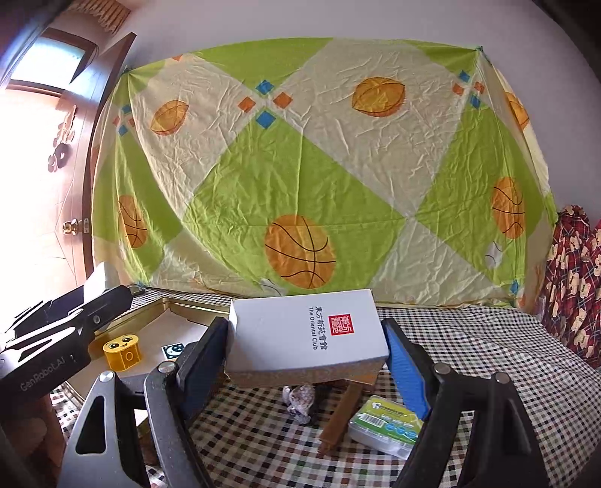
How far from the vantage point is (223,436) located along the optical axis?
0.16 metres

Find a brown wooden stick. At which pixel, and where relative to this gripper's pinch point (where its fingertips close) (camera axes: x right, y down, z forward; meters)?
(340, 420), offset (0.033, 0.110, 0.040)

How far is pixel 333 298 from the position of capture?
0.382 feet

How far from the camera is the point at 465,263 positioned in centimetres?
44.3

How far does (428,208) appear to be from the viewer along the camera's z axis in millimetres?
442

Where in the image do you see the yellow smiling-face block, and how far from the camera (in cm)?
(122, 351), 21.5 cm

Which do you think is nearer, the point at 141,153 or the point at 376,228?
the point at 376,228

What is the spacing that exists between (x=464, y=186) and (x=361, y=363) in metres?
0.52

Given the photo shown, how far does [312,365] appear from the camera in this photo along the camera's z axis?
3.62 inches

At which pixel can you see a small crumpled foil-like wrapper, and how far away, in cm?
(301, 400), 19.4 cm

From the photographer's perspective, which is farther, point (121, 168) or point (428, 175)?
point (121, 168)

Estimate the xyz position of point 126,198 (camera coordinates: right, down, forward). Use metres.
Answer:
(-0.532, -0.183, 0.527)

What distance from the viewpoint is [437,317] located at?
42.5cm

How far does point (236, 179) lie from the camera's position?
484 millimetres

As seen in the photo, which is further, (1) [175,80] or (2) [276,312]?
(1) [175,80]

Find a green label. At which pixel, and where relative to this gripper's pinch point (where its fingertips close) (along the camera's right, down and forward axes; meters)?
[383,428], offset (0.069, 0.111, 0.023)

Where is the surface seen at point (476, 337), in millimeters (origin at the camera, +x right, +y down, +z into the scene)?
(321, 145, 319)

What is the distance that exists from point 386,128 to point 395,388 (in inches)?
19.50

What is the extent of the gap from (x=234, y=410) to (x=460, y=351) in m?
0.35

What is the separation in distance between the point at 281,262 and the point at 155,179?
0.44 meters

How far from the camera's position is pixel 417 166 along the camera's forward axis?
0.43 metres
